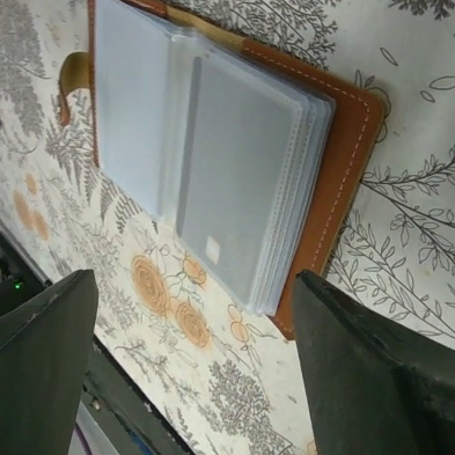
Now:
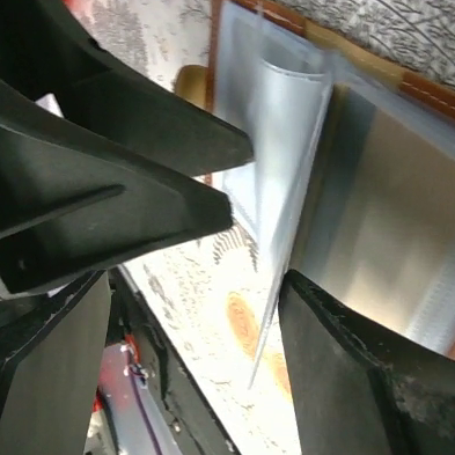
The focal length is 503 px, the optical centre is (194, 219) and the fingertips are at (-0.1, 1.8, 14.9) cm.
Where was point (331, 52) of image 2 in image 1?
[190, 29]
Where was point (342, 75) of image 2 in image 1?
[199, 48]
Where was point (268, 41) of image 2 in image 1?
[137, 24]
